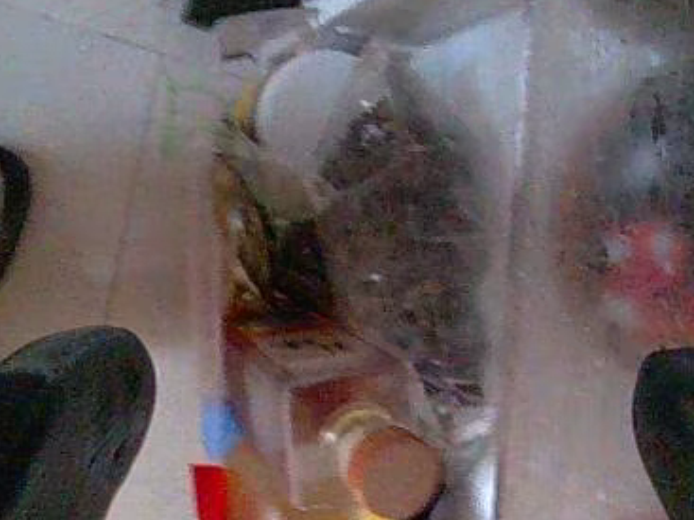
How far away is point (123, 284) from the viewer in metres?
0.607

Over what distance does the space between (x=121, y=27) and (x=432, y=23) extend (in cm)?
27.1

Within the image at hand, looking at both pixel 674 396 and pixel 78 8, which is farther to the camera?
pixel 78 8

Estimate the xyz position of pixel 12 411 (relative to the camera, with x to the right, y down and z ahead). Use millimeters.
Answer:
(-31, 14, 69)

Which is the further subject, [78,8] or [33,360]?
[78,8]

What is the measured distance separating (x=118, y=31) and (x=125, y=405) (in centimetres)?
54.8

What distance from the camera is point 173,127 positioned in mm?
609

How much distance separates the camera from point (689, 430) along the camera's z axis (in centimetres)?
8.8

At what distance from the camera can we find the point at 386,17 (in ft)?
1.469

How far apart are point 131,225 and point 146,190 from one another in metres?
0.031

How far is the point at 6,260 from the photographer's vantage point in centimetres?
57.4

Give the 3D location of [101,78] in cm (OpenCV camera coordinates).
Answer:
(-18.8, -13.8, 58.4)

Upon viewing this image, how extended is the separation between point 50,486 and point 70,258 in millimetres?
559

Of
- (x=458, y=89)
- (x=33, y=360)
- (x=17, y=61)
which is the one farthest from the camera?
(x=17, y=61)

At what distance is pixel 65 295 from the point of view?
1.943 feet

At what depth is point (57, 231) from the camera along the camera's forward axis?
58.9cm

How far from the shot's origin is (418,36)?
443 millimetres
